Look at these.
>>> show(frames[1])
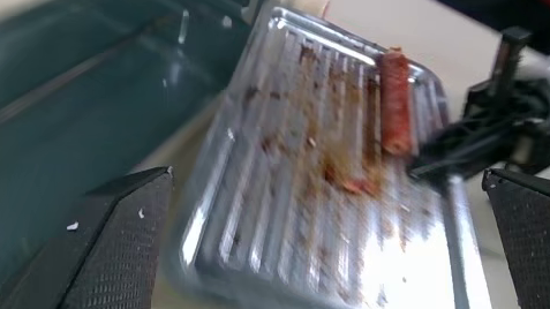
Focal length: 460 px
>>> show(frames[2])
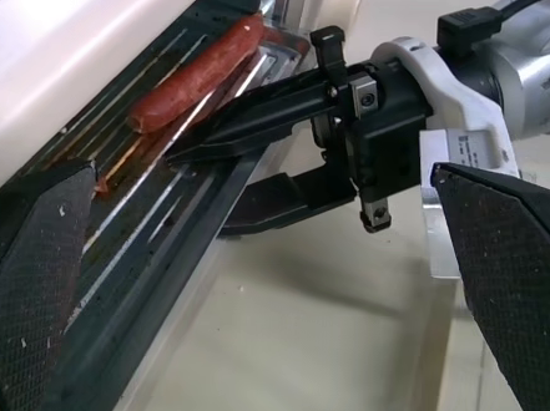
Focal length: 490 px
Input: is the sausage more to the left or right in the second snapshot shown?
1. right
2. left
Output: 2.
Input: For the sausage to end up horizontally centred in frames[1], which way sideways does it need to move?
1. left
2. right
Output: 1.
